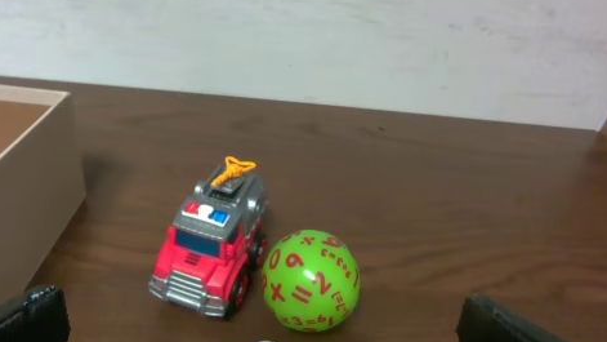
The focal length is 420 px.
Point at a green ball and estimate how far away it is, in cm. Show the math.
Position in the image: (309, 267)
Edge pixels: (311, 230), (311, 331)
Apparent size = 331 - 230 = 101 px
Real size ≈ 6.2 cm
Distance = focal length × real size / apparent size = 420 × 6.2 / 101 = 25.8 cm
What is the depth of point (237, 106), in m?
0.581
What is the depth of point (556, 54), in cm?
56.1
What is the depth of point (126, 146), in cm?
46.4
